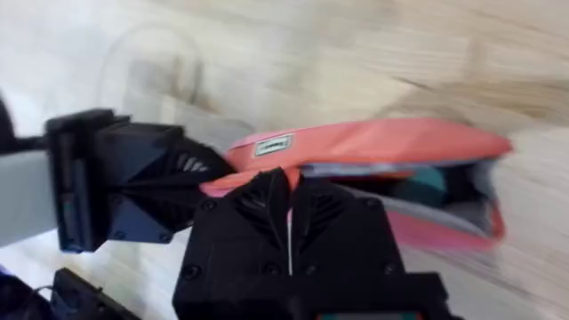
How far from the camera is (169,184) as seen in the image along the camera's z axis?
25.0 centimetres

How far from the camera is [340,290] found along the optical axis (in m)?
0.10

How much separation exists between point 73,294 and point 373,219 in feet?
1.59

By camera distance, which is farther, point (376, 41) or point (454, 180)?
point (376, 41)

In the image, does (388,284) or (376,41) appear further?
(376,41)

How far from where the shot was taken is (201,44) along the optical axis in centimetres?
35.6

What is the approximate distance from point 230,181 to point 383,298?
16.4cm

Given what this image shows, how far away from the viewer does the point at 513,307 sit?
270 millimetres

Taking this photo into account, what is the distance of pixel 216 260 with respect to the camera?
11.8 centimetres

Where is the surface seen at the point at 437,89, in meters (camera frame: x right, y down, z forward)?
(0.127, -0.056, 0.276)

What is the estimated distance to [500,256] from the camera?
0.27m

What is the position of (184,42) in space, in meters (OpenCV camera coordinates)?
(-0.116, -0.127, 0.363)

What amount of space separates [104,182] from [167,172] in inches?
1.75

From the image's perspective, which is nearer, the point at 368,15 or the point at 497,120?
the point at 497,120

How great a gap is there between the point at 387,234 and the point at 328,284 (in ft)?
0.13

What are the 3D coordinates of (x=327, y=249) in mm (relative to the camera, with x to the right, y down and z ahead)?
(15, 36, 123)

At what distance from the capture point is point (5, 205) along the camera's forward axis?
201mm

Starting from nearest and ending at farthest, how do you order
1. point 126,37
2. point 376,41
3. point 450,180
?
point 450,180 < point 376,41 < point 126,37

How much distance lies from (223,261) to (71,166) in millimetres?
163

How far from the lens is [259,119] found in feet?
1.11

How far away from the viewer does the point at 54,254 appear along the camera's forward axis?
0.47 m

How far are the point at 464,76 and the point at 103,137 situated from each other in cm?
28.2

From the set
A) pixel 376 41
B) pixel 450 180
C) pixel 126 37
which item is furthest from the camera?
pixel 126 37
